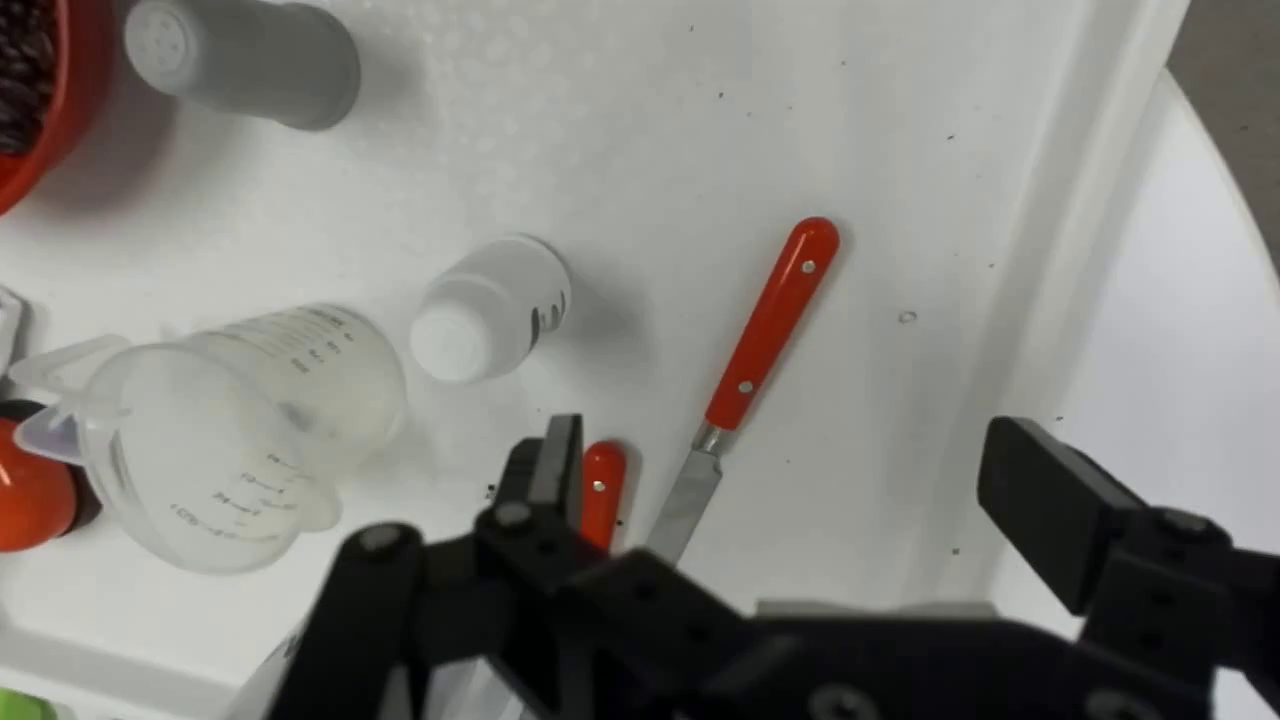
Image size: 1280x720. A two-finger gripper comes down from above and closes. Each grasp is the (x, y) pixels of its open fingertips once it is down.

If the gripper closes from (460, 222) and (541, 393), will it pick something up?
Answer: Yes

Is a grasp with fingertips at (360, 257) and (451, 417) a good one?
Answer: No

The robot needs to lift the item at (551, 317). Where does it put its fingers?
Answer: [[398, 315], [581, 310]]

